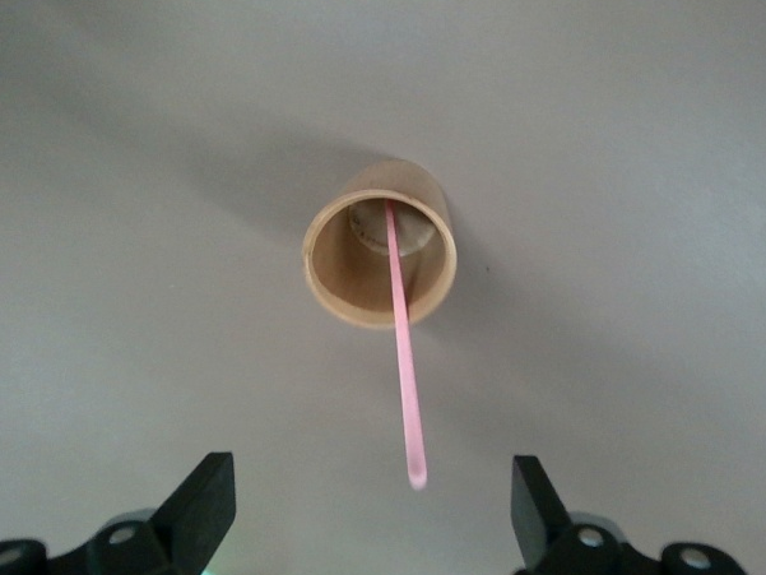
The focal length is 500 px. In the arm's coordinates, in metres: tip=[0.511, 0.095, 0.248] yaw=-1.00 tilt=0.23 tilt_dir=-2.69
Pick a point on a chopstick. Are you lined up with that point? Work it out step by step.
Chopstick: pixel (404, 351)
Going straight down, the gripper lands at: (394, 328)
Gap right in the image: about 0.006 m
Gap up in the image: about -0.007 m
Image right, in the arm's axes = (cos(yaw), sin(yaw)) = (cos(-1.00), sin(-1.00)) = (0.540, -0.841)
Image up, in the arm's axes = (-sin(yaw), cos(yaw)) = (0.841, 0.540)
Move = gap right * image right + gap up * image up = 0.006 * (0.540, -0.841) + (-0.007) * (0.841, 0.540) = (-0.003, -0.009) m
Target = tip + move = (0.511, 0.095) + (-0.003, -0.009) = (0.508, 0.086) m
Distance to move = sqrt((-0.003)^2 + (-0.009)^2) = 0.009 m
Lined up (within 0.02 m)? 0.009 < 0.02, so yes
